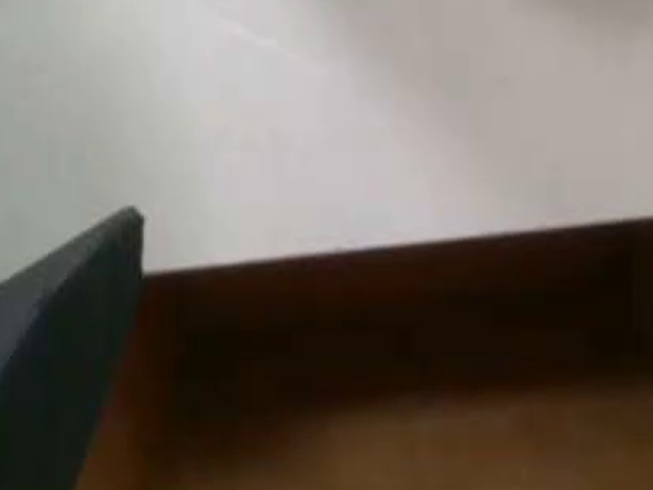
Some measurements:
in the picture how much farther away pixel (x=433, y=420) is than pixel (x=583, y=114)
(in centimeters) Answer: 27.2
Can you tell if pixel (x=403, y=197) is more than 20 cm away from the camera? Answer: Yes
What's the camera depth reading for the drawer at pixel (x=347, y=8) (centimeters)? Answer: 26.9
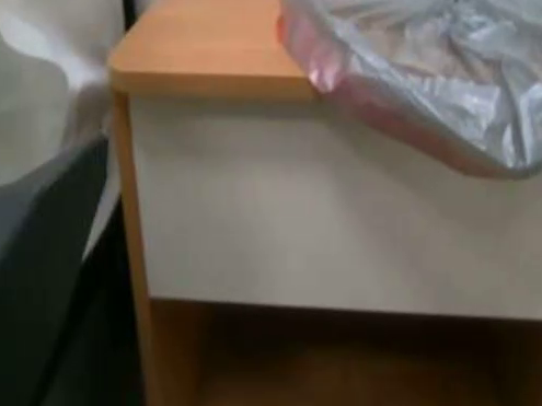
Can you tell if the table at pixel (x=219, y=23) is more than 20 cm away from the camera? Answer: Yes
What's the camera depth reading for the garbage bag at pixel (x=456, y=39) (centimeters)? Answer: 35.0
